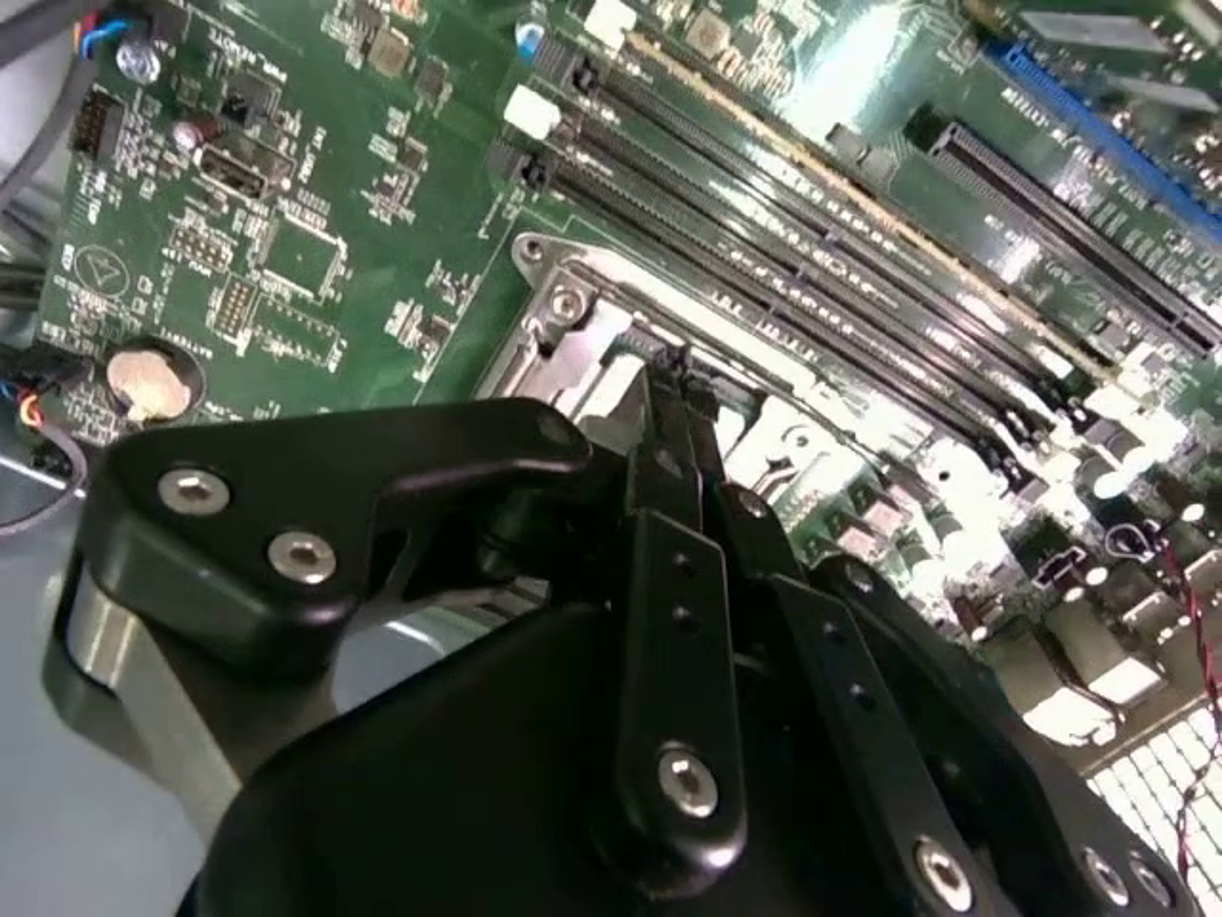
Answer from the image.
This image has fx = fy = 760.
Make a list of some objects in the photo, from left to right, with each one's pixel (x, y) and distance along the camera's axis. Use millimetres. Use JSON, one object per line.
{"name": "green motherboard", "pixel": [380, 272], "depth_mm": 177}
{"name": "black expansion slot", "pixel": [560, 62], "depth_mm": 136}
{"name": "black expansion slot", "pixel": [768, 251], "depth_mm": 170}
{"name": "black expansion slot", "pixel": [951, 146], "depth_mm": 151}
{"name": "blue expansion slot", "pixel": [1014, 60], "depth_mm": 143}

